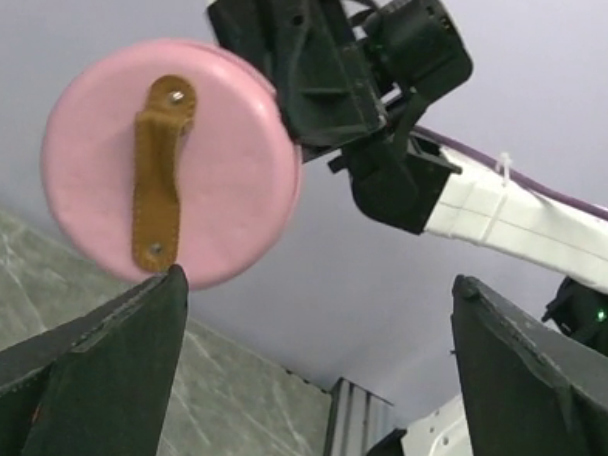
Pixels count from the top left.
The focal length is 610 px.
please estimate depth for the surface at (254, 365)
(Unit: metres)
~0.842 metres
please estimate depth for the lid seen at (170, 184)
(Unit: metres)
~0.245 metres
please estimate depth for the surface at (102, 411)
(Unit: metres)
~0.102 metres
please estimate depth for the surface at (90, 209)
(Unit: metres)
~0.254 metres
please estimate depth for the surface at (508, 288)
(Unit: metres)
~0.832 metres
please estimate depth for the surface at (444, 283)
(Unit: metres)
~0.845 metres
